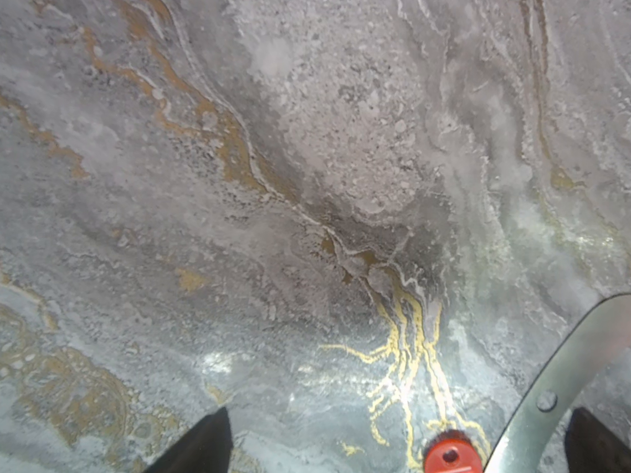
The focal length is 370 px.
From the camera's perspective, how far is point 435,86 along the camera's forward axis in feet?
0.404

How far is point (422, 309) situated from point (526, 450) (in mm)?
73

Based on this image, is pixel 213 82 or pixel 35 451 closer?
pixel 213 82

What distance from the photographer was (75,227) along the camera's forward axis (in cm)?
14.0

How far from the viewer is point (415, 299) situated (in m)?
0.135

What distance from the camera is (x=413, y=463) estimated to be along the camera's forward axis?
0.146m

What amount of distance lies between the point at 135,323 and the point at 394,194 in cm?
9.7

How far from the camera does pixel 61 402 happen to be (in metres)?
0.150

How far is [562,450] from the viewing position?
14.1 cm

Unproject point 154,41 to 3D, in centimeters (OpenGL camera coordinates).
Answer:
(-4.9, 5.8, -12.9)

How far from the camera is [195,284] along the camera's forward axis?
140mm

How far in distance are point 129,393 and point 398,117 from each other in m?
0.129

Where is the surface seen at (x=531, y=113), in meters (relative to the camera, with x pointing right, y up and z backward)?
(0.078, 0.042, -0.121)

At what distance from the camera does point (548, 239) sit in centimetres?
12.8

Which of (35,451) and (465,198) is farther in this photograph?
(35,451)

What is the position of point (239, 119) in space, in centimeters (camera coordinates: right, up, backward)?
(-2.4, 3.6, -13.0)

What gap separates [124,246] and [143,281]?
0.012 metres

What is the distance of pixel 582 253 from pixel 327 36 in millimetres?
121

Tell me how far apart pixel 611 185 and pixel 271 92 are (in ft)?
0.426

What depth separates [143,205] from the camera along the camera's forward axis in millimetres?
137

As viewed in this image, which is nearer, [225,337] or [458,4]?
[458,4]
